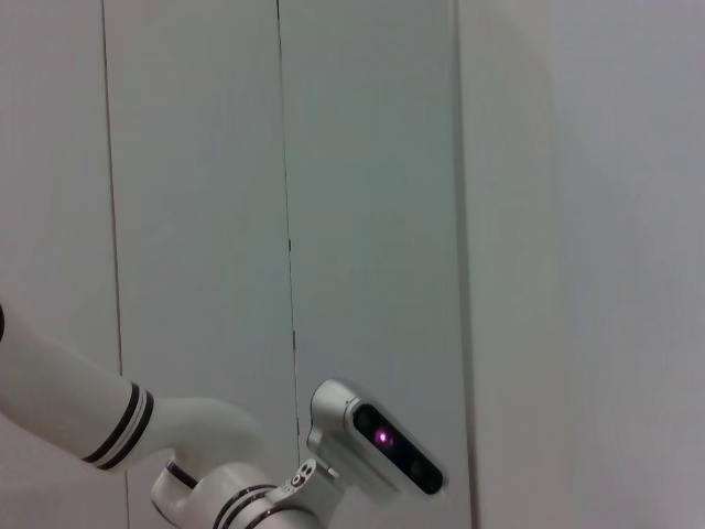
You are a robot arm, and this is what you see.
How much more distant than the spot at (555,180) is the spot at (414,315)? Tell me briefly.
The spot at (414,315) is 46 centimeters farther back.
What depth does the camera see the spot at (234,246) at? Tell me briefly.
The camera is 143 centimeters from the spot at (234,246).
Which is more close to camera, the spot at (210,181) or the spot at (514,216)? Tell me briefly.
It's the spot at (514,216).
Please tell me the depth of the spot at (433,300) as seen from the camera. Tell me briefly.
Looks like 141 centimeters.
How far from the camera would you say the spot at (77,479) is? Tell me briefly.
Estimated at 146 centimeters.
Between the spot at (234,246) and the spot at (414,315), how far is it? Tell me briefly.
They're about 41 centimeters apart.
